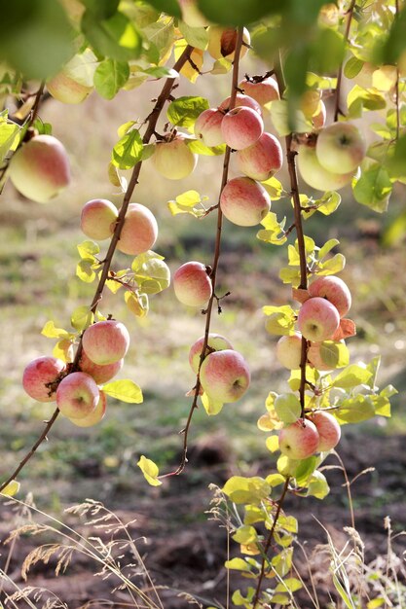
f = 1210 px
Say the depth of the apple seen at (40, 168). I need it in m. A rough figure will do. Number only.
1.2
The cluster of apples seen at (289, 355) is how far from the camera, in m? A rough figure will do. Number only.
1.7
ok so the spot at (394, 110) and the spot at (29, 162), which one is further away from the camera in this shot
spot at (394, 110)
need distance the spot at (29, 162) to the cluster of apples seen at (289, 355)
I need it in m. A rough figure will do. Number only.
0.6
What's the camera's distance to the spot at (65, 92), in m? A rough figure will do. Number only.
1.5
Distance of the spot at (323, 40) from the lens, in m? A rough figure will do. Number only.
1.0
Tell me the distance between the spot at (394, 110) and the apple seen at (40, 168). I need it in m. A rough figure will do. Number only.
0.6
